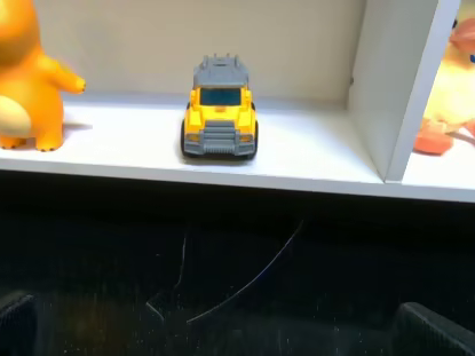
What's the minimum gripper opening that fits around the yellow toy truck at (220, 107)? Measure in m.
0.052

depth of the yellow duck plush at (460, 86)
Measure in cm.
31.7

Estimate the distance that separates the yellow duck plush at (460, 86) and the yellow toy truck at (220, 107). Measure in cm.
21.3

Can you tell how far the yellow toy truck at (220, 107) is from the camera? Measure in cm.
28.6

